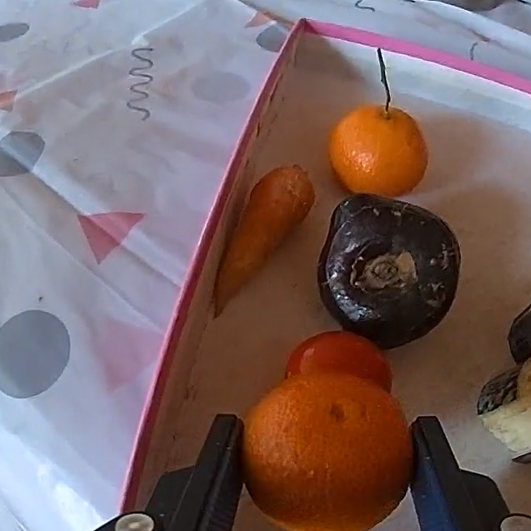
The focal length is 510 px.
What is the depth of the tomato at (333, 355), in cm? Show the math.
Actual span ~ 2.7 cm
Endpoints: (293, 350), (389, 364)
Span in pixels = sqrt((389 - 293)**2 + (364 - 350)**2) = 97 px
Depth = focal length * actual span / span in pixels = 510 * 2.7 / 97 = 14.2 cm
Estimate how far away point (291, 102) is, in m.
0.239
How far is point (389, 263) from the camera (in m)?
0.160
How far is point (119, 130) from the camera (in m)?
0.213
